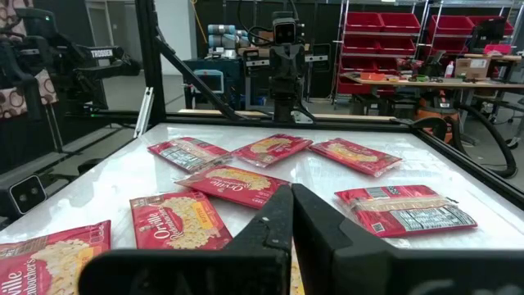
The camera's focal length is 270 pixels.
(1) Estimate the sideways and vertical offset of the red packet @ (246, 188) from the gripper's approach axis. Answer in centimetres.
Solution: left: 3.5 cm, down: 14.3 cm
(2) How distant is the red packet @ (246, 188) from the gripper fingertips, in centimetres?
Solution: 30.4 cm
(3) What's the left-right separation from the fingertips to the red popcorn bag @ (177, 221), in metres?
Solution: left: 0.118 m
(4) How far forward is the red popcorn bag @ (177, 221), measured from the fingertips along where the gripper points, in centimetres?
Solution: 18.2 cm
